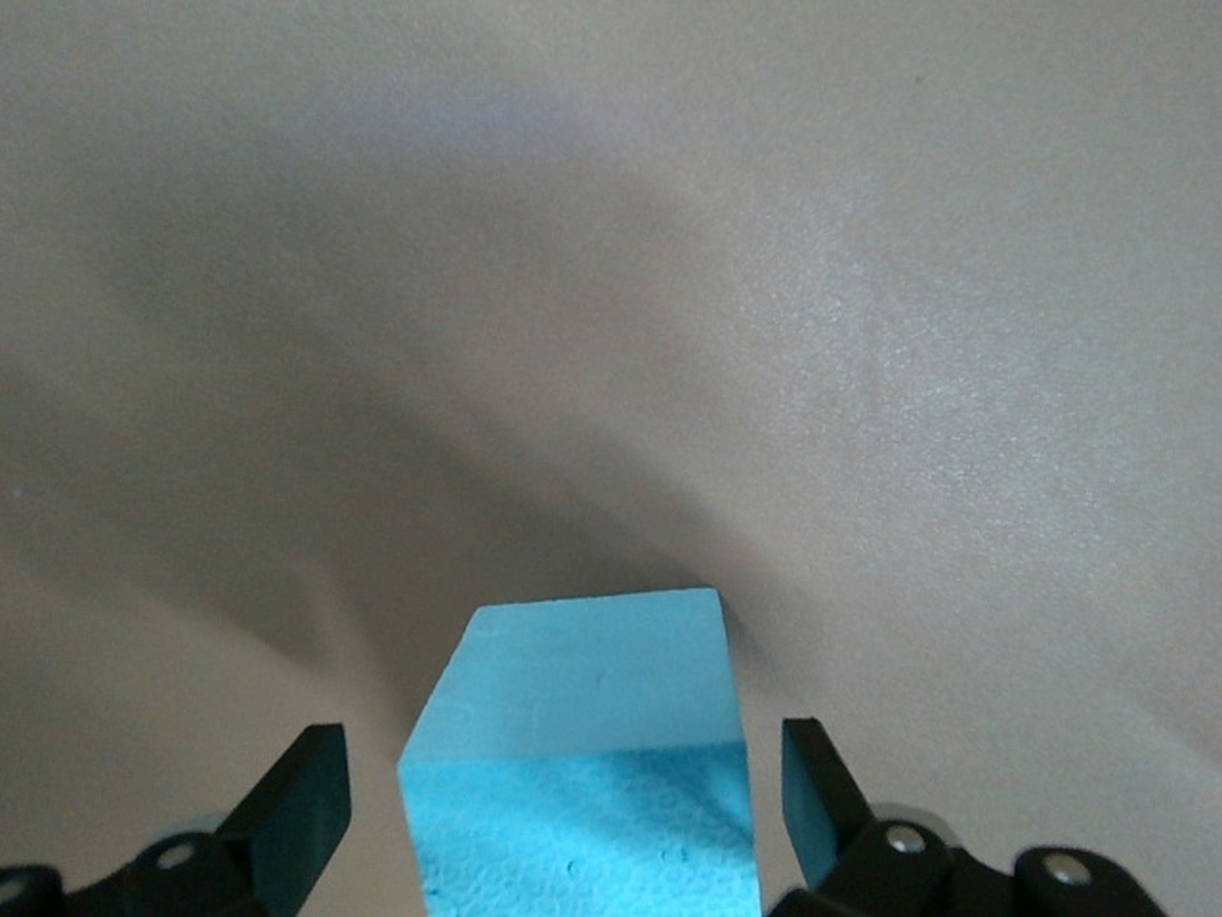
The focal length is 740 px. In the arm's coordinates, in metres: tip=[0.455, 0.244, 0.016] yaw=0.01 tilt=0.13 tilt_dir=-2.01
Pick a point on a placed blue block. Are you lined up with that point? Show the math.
Placed blue block: pixel (575, 763)
Where the gripper would land: (566, 730)
Error right in the picture ≈ 0.006 m
Error up in the picture ≈ 0.021 m, after correcting for the viewing angle (in raw pixels, the point is below the landing spot)
Picture right, in the arm's axes = (cos(yaw), sin(yaw)) = (cos(0.01), sin(0.01)) = (1.000, 0.010)
Picture up, in the arm's axes = (-sin(yaw), cos(yaw)) = (-0.010, 1.000)
Move = error right * picture right + error up * picture up = 0.006 * (1.000, 0.010) + 0.021 * (-0.010, 1.000) = (0.006, 0.021) m
New position = tip + move = (0.455, 0.244) + (0.006, 0.021) = (0.461, 0.265) m
Length of the move = sqrt(0.006^2 + 0.021^2) = 0.022 m
Lined up (within 0.02 m)? 0.022 >= 0.02, so no
